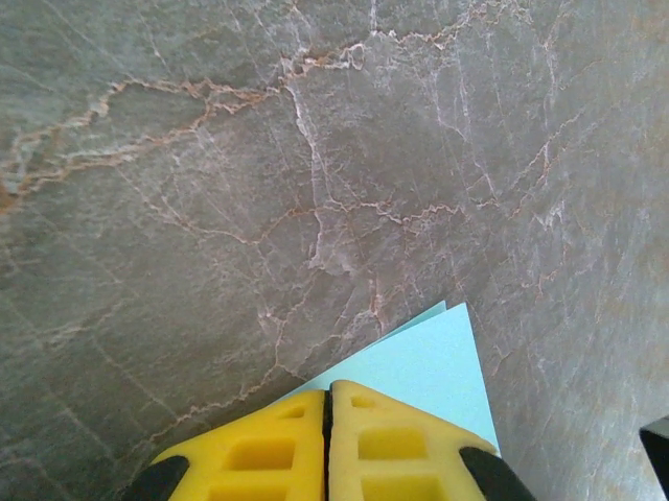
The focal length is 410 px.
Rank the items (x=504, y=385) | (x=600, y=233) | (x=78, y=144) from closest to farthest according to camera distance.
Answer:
(x=78, y=144) → (x=504, y=385) → (x=600, y=233)

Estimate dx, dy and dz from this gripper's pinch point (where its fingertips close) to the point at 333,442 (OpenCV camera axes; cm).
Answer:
(0.0, -0.4, -2.7)

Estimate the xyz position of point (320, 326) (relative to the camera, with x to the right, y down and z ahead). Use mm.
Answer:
(-2, 17, 96)

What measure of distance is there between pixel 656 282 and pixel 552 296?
245 millimetres

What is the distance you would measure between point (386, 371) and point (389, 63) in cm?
8.2

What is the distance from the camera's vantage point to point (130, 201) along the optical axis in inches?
2.65

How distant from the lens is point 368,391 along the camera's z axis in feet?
0.272

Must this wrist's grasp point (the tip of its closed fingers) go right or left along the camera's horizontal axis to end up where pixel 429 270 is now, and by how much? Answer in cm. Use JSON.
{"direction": "right", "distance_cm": 2.9}

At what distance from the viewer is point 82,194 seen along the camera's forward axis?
6.3 centimetres

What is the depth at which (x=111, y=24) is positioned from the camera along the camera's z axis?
64 millimetres

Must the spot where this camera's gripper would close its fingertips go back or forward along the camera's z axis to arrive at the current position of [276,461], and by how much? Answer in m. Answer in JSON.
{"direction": "back", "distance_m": 0.020}

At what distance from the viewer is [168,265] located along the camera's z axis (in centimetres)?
7.2

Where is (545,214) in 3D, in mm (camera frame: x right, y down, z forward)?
(97, -17, 183)

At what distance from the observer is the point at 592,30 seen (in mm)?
217

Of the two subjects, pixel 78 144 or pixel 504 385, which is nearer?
pixel 78 144

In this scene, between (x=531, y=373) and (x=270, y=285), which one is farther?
(x=531, y=373)

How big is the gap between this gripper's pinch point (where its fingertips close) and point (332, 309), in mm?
21

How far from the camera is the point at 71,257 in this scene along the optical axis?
62 millimetres

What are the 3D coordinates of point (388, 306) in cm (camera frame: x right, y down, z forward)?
(1.6, 1.5, 11.2)

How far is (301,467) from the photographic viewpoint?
6.0 cm

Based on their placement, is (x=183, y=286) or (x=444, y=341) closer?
(x=183, y=286)

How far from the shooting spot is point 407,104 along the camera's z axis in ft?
0.375

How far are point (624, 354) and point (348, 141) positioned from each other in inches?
11.71

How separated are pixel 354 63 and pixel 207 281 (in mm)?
64

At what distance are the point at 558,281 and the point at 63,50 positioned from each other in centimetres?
20.8

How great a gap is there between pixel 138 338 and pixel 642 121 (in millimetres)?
367

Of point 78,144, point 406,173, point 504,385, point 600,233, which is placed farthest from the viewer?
point 600,233
